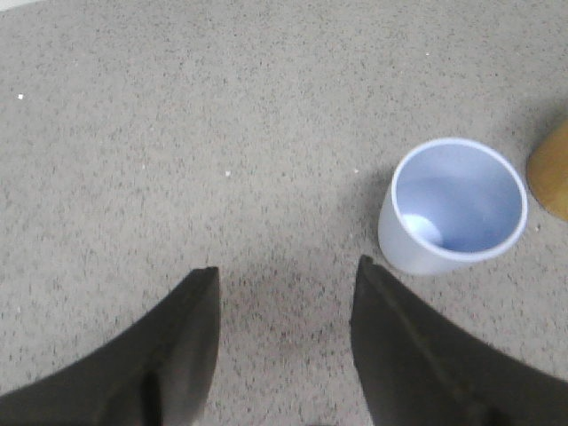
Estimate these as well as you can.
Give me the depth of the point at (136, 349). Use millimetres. 76
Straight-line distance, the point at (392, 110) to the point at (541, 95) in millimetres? 140
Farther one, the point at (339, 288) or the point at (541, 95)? point at (541, 95)
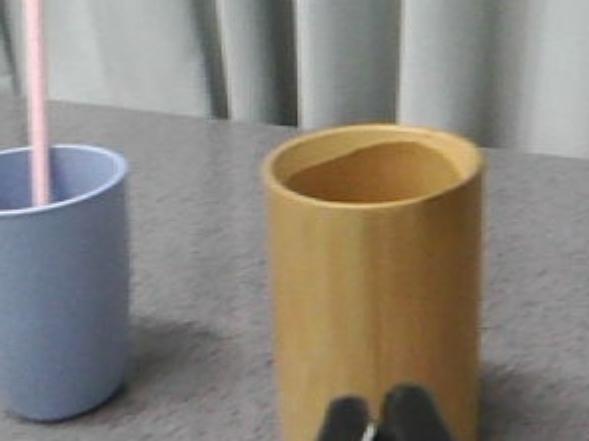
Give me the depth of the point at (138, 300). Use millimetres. 541
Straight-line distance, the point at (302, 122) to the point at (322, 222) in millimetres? 496
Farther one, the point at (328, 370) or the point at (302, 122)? point at (302, 122)
